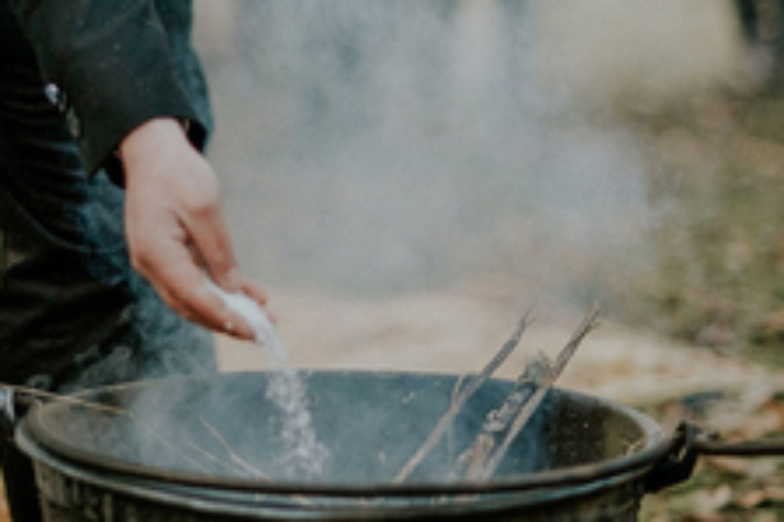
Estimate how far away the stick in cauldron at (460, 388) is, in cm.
198.3
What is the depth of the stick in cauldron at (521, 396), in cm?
195.2
